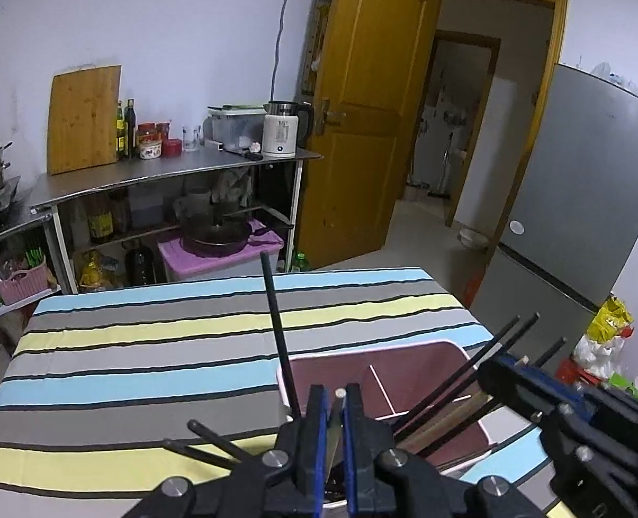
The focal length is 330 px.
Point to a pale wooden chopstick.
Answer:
(335, 423)

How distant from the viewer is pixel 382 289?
56.4 cm

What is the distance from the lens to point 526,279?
3.425ft

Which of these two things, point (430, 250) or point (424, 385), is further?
point (430, 250)

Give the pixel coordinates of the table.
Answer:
(152, 370)

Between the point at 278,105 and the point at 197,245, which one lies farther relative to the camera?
the point at 197,245

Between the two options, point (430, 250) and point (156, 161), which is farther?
point (430, 250)

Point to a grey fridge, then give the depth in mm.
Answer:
[575, 201], 847 mm

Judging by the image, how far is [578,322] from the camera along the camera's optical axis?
891mm

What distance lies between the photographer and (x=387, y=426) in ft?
0.29

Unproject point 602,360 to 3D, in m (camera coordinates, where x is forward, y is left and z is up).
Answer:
(0.912, -1.167, -0.359)

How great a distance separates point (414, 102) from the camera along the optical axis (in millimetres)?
1803

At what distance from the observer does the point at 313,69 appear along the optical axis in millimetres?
1401

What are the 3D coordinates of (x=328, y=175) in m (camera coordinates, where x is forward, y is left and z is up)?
(1.649, -0.043, 0.434)

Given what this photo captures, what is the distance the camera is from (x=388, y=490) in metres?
0.06

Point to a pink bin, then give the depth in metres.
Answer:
(422, 365), 0.244 metres

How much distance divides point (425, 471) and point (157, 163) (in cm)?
131.3

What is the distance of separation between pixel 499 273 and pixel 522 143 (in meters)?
1.88

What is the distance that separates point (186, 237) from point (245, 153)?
0.44m

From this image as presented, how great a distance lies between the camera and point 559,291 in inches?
37.07

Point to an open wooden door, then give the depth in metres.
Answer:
[362, 106], 1.571 metres

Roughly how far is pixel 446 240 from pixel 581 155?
1.97 m
